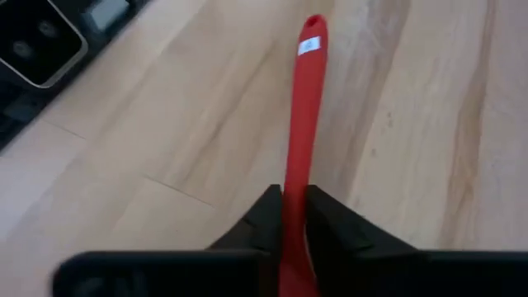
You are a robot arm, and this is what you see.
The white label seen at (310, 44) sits 2.6 in from the gripper's fingertips.
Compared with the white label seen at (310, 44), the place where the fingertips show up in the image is lower.
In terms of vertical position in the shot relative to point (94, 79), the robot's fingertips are further down.
